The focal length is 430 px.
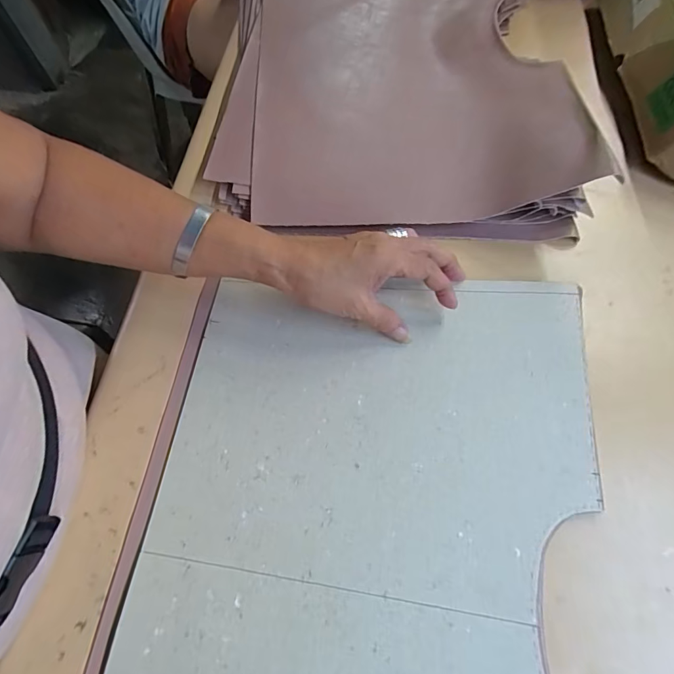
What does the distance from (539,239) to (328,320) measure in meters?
0.19

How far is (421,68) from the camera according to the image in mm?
425

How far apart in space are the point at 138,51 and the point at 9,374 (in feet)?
3.38

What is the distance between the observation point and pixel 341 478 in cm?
29.2

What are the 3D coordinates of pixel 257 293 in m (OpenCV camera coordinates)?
(-0.065, -0.036, 0.348)

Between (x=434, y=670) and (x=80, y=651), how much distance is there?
0.20 metres

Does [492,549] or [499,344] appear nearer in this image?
[492,549]

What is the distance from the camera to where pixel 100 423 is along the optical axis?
0.31 m

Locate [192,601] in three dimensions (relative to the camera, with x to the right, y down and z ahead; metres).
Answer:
(-0.087, 0.157, 0.264)

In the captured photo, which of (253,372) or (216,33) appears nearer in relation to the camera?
(253,372)

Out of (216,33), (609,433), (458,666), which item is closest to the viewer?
(458,666)

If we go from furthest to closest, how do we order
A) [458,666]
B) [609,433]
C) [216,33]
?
[216,33] > [609,433] > [458,666]

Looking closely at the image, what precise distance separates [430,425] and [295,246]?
0.16 metres

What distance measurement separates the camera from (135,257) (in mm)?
288

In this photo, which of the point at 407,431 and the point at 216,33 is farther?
the point at 216,33

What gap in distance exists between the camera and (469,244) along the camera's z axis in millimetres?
363

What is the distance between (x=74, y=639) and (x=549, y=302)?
0.38 meters

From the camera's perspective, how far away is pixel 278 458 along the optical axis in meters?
0.30

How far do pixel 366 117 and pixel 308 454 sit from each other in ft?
1.05

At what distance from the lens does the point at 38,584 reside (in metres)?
0.26

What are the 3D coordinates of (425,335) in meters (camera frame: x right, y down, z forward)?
(0.066, -0.002, 0.328)

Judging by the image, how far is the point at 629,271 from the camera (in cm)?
35.3

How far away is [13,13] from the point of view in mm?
1300
